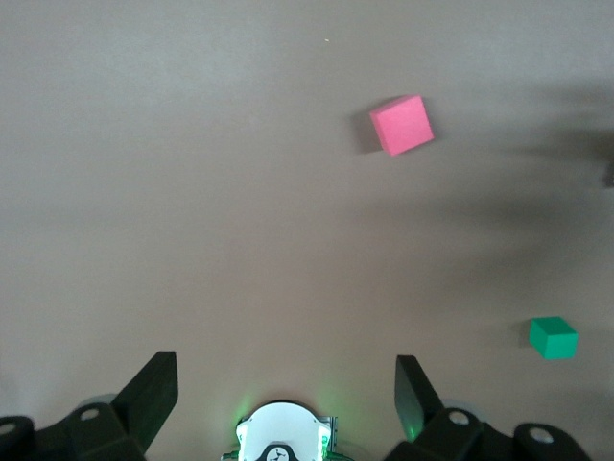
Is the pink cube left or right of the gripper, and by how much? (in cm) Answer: Close to 12.8cm to the right.
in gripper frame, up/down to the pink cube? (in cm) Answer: Moving 17.6cm up aligns it.
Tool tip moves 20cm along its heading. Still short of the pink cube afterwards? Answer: Yes.
